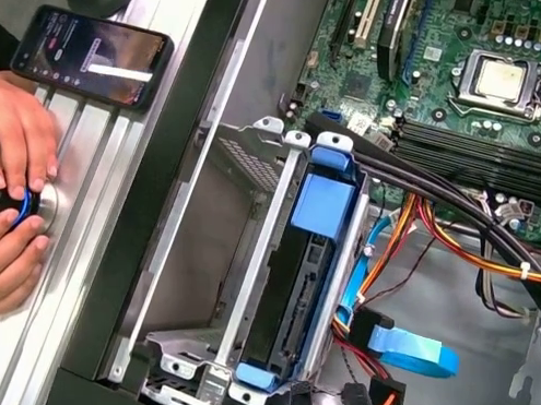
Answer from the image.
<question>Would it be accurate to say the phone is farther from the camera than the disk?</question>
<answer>yes</answer>
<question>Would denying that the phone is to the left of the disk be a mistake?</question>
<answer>yes</answer>
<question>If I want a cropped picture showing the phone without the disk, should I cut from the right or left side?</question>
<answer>right</answer>
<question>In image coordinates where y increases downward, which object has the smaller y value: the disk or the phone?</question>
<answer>the phone</answer>
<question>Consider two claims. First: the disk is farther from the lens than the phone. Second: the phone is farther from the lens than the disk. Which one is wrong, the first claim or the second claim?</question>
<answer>the first claim</answer>
